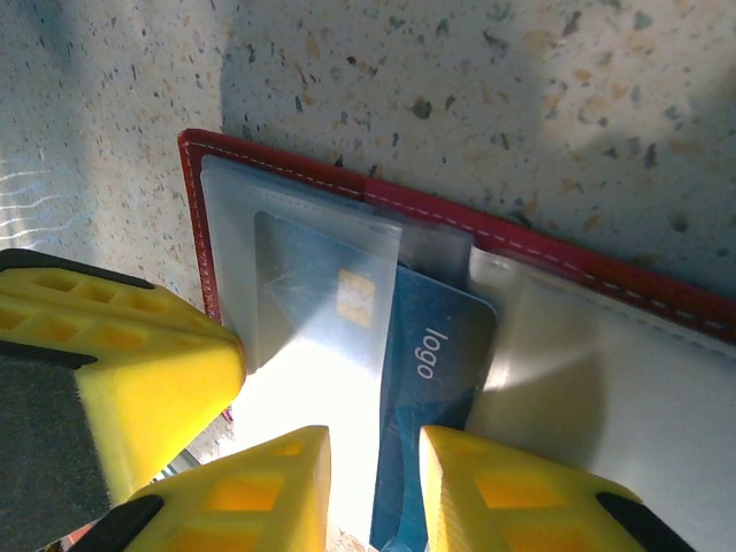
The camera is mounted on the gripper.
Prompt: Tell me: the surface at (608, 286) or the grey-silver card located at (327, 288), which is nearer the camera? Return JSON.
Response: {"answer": "surface at (608, 286)"}

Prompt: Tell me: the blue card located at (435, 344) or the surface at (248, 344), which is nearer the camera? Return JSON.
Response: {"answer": "blue card located at (435, 344)"}

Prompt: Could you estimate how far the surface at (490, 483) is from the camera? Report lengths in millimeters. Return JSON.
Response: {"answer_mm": 70}

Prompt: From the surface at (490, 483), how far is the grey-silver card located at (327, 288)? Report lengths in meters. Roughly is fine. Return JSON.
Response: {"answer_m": 0.05}

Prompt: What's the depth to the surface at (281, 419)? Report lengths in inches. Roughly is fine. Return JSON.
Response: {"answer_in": 5}

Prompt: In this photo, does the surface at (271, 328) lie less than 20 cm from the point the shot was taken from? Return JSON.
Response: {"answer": true}

